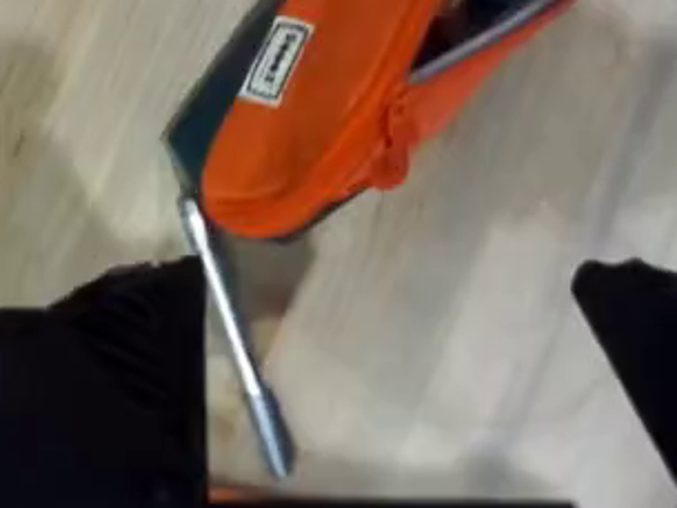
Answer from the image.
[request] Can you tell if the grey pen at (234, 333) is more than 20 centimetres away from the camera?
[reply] yep
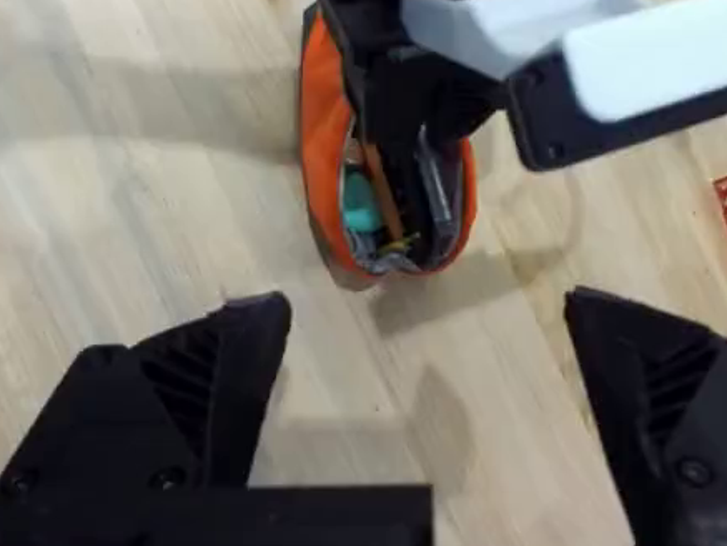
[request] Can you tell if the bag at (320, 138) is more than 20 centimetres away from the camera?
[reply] yep
